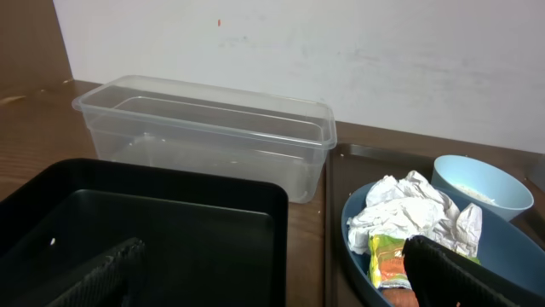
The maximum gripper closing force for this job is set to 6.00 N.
Tell me the distance between the spot at pixel (83, 166) and the spot at pixel (88, 293). Measure in cm. -> ~32.1cm
Tell me how far it is between the pale wall at (341, 51) and the spot at pixel (129, 96). Measure in cm. -> ~39.5cm
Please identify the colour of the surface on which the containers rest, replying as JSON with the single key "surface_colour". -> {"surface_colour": "brown"}
What's the camera depth reading for the pale wall at (341, 51) (cm)? -> ~54.6cm
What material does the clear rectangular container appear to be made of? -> Transparent plastic
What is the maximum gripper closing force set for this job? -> The maximum gripper closing force is set to 6.00 N.
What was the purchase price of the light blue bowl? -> The photo cannot show this.
